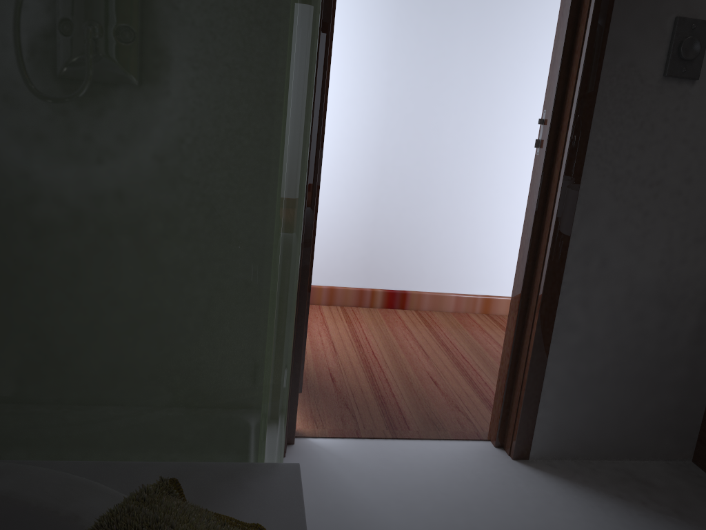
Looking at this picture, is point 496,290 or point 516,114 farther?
point 496,290

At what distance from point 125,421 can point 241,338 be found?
0.24 meters

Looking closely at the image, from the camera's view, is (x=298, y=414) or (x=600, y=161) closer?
(x=600, y=161)

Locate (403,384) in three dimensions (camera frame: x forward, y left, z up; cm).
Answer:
(251, -21, -49)

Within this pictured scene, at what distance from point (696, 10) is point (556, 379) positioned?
1165mm

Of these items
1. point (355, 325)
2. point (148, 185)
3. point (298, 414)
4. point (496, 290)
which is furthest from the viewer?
point (496, 290)

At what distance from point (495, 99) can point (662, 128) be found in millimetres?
1589

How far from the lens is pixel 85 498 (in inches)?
33.8

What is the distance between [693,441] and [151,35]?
7.00 ft

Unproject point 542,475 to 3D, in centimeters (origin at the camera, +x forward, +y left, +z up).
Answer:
(195, -60, -67)

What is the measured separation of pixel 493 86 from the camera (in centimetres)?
330

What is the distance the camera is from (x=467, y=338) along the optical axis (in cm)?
314

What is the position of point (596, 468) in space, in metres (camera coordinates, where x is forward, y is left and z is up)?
(2.03, -0.81, -0.67)

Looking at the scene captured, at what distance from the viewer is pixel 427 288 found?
11.6 feet

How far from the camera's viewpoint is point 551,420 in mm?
2009

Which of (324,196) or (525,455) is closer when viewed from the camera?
(525,455)

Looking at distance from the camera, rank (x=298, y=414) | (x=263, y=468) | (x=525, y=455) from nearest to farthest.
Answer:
(x=263, y=468) < (x=525, y=455) < (x=298, y=414)

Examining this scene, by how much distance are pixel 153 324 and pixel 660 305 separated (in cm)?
163

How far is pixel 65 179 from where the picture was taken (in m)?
0.91

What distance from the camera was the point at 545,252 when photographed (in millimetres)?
1884

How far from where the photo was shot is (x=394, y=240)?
3.43m

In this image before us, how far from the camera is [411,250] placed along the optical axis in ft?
11.4

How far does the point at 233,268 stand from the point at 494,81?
2.70 m
